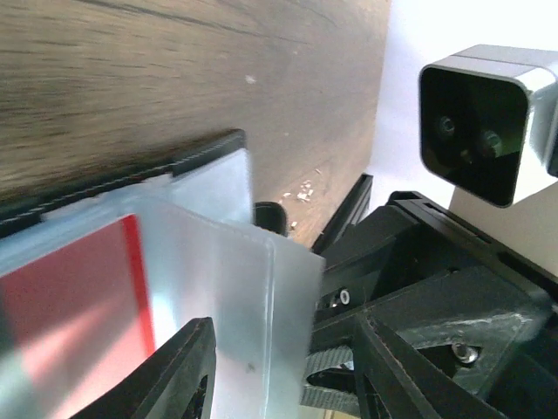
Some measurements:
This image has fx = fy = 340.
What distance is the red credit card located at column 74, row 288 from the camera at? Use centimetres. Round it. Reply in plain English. The red credit card located at column 74, row 288 is at a depth of 8 centimetres.
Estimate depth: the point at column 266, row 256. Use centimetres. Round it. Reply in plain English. The distance from the camera to the point at column 266, row 256 is 8 centimetres.
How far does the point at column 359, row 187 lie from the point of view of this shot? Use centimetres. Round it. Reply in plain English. Seen from the camera, the point at column 359, row 187 lies at a depth of 60 centimetres.
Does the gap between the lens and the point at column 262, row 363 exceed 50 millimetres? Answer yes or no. yes
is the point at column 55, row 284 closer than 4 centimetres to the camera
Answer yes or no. no
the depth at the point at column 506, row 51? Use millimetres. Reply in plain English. The camera sees the point at column 506, row 51 at a depth of 104 millimetres.
